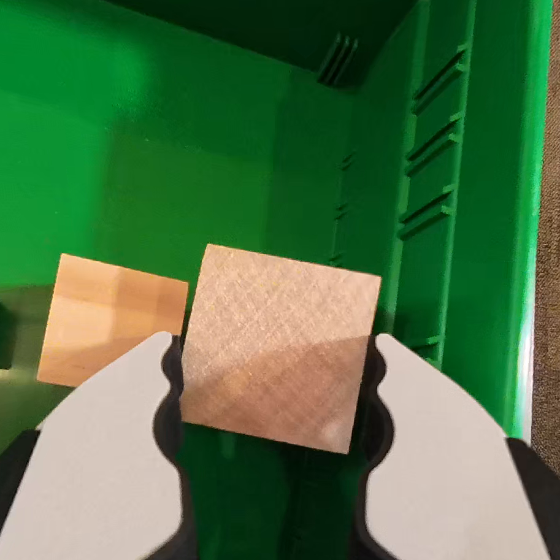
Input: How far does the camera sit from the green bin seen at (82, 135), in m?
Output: It's 0.205 m away.
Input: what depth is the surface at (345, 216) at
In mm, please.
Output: 221 mm.
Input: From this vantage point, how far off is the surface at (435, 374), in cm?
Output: Maybe 10.9 cm.
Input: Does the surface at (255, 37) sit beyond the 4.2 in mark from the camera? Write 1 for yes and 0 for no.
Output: 1
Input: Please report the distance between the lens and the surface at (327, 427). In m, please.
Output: Maybe 0.130 m.
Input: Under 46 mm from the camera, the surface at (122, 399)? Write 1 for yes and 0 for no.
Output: 0
